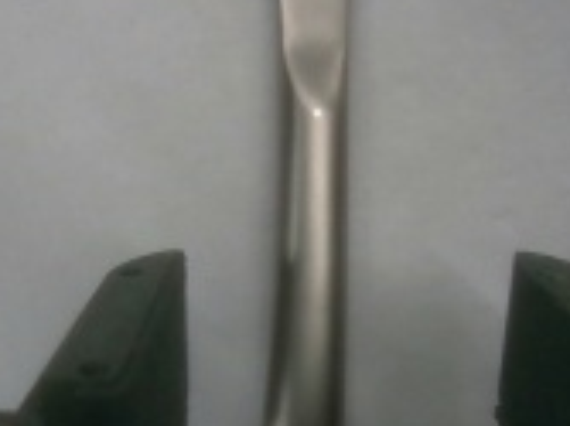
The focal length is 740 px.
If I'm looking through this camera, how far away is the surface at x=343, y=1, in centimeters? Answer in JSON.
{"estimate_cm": 12.7}
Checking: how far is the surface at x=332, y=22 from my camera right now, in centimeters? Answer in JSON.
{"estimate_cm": 12.7}
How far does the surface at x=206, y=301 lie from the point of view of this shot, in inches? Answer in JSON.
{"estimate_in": 4.9}
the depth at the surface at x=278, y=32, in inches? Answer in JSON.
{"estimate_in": 5.0}
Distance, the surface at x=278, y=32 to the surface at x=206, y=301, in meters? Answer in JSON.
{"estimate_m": 0.047}
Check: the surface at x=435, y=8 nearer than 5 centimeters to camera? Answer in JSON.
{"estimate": false}
